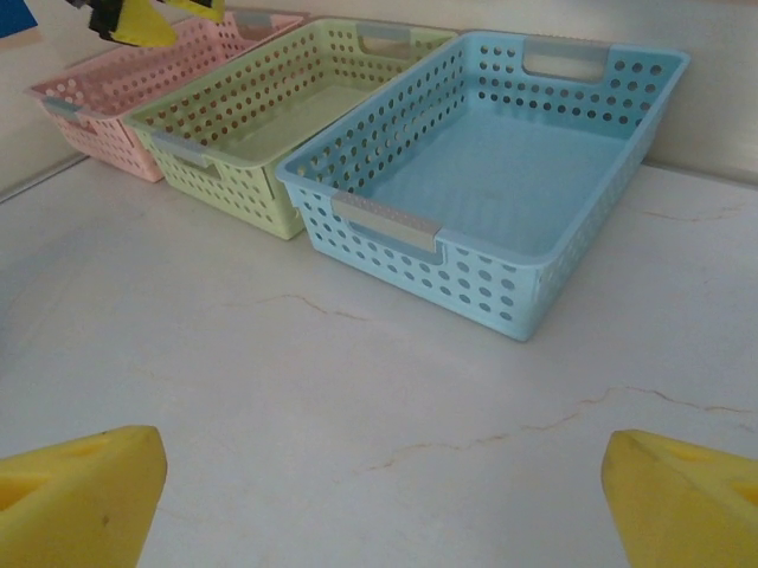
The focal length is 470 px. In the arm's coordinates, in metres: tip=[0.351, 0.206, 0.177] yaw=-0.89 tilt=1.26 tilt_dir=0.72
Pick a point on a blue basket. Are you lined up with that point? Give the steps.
Blue basket: at (467, 186)
Spot straight below the gripper: below the image
Offset right in the image ≈ 0.061 m
Offset up in the image ≈ 0.323 m
Image right, in the arm's axes = (cos(yaw), sin(yaw)) = (cos(-0.89), sin(-0.89)) = (0.629, -0.777)
Image up, in the arm's axes = (-sin(yaw), cos(yaw)) = (0.777, 0.629)
Move = offset right × image right + offset up × image up = 0.061 × (0.629, -0.777) + 0.323 × (0.777, 0.629) = (0.289, 0.156) m
Goal = tip + move = (0.351, 0.206) + (0.289, 0.156) = (0.640, 0.362) m
Distance to move = √(0.289² + 0.156²) = 0.328 m
Lined up (within 0.02 m)? 0.328 ≥ 0.02, so no
